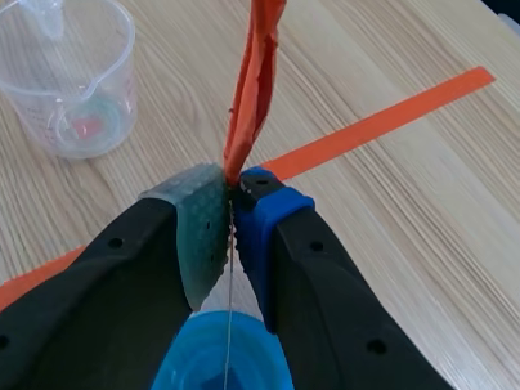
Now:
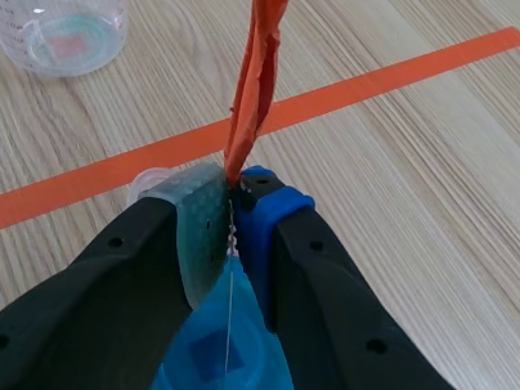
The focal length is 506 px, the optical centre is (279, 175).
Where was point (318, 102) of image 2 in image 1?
[304, 158]
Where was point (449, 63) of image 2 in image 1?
[421, 109]
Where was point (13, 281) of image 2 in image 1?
hidden
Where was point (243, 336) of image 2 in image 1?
[245, 373]
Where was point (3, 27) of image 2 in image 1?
[35, 127]
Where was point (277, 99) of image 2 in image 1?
[268, 159]
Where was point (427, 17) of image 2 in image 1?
[401, 65]
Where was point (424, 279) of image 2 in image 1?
[397, 313]
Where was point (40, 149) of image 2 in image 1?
[73, 223]
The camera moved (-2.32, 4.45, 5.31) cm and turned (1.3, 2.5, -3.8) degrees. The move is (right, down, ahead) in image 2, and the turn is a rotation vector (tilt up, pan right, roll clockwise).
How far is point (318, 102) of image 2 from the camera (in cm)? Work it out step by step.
Match in image 1: (304, 158)
Lens distortion: small
Corrected for the turn = (304, 158) rotated by (-1.3, -2.5, 3.8) degrees = (283, 170)
Disparity in y = 170 - 102 = 68 px
Pixels from centre = 170 - 175 = -5 px
Depth = (focal length * move down - pixels from centre * move ahead) / disparity = (506 * 4.45 - (-5) * 5.31) / 68 = (2251.7 - (-26.55)) / 68 = 2278.25 / 68 = 33.5 cm
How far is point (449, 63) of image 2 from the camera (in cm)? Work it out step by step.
Match in image 1: (421, 109)
Lens distortion: small
Corrected for the turn = (421, 109) rotated by (-1.3, -2.5, 3.8) degrees = (401, 130)
Disparity in y = 130 - 63 = 67 px
Pixels from centre = 130 - 175 = -45 px
Depth = (focal length * move down - pixels from centre * move ahead) / disparity = (506 * 4.45 - (-45) * 5.31) / 67 = (2251.7 - (-238.95)) / 67 = 2490.65 / 67 = 37.2 cm
